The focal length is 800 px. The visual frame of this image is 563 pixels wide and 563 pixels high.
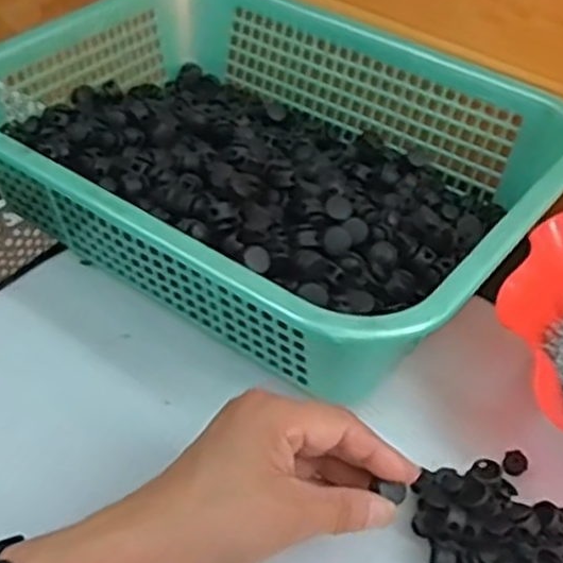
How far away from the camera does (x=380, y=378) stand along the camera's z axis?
48.3 cm

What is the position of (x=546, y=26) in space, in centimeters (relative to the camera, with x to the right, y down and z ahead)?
(18.0, -17.3, 56.4)

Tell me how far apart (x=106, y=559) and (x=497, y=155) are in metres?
0.427

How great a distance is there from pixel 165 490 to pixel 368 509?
99 millimetres

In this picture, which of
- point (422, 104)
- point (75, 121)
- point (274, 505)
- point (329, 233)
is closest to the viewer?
point (274, 505)

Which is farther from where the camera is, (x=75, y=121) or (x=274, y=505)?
(x=75, y=121)

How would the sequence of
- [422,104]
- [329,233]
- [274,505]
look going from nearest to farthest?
[274,505]
[329,233]
[422,104]

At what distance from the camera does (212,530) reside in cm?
35.5

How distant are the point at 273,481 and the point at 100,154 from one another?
0.264m

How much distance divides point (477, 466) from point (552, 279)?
157 millimetres

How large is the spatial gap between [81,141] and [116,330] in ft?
0.424

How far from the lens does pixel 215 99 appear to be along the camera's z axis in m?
0.710

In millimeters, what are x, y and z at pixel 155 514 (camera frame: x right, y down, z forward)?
(-56, 105, 350)

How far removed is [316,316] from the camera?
0.409 m

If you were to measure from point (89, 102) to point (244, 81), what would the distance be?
15.7 centimetres

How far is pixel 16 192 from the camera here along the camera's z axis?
1.849ft

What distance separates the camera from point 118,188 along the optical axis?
0.493 meters

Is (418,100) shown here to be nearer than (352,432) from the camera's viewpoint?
No

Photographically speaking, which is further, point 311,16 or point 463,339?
point 311,16

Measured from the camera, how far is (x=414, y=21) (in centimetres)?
63.0

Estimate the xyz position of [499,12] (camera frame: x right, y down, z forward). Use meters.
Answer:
(0.151, -0.185, 0.573)

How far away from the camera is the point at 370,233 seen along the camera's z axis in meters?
0.491

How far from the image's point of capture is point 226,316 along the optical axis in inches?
19.11
